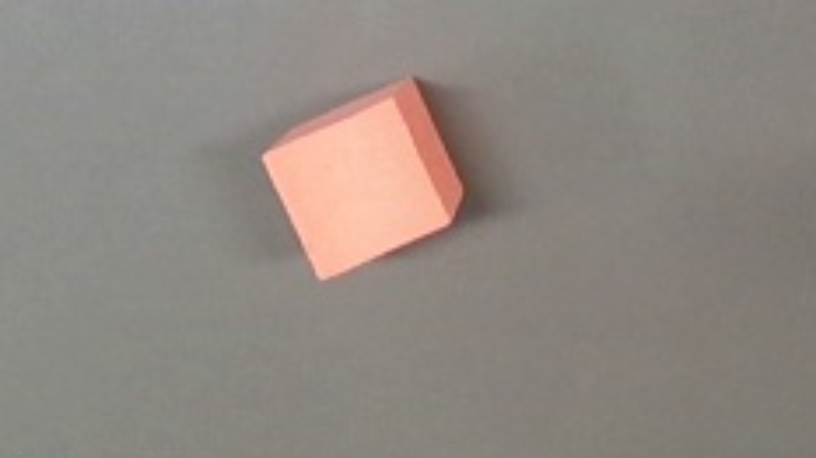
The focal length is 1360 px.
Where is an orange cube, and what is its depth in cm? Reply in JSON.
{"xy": [362, 173], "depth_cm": 57.3}
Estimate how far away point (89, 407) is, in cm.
64.9
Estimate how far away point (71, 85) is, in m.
0.63
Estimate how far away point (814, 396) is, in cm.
64.1
